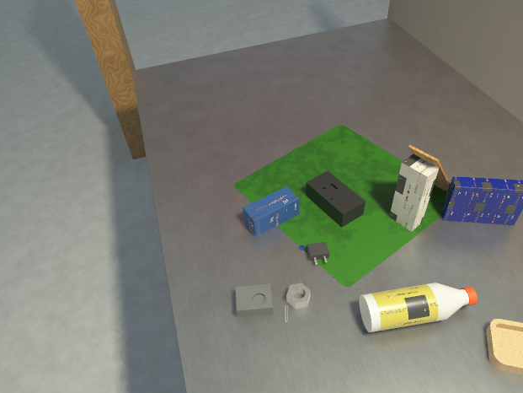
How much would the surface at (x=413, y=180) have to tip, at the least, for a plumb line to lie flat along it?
Around 0°

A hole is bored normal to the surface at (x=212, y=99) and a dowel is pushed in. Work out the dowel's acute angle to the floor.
Around 90°

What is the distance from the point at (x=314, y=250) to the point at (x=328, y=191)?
Around 14.7 cm

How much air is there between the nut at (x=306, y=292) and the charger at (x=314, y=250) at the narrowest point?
Around 5.7 cm

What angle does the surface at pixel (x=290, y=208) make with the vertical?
Around 1°

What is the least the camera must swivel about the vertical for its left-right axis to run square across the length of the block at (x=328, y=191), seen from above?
Around 31°

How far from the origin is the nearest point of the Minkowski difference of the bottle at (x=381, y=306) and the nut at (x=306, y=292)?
Around 8.6 cm

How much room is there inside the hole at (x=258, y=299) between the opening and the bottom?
Around 0.5 cm

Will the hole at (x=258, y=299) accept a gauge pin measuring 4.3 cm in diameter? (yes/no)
No

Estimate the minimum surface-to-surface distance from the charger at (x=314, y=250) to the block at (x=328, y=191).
Around 6.1 cm

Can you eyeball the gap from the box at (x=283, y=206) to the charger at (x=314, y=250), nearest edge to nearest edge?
Around 8.5 cm

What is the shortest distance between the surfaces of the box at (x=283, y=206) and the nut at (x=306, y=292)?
Around 14.8 cm

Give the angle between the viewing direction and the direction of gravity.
Around 45°

